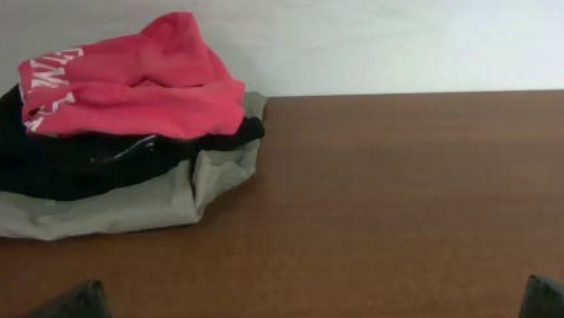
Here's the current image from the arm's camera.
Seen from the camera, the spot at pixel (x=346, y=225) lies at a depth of 37.8 cm.
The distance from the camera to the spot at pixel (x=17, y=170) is 40.1 cm.
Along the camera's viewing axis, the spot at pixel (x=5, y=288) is 34.2 cm out.
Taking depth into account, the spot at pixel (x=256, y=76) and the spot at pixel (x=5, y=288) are 39.4 cm apart.
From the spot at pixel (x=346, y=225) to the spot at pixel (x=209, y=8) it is 36.2 cm.
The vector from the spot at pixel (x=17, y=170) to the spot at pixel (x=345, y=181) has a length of 30.4 cm.
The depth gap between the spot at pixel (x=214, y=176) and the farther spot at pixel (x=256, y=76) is 22.0 cm.
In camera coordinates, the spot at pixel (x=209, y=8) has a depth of 57.6 cm.
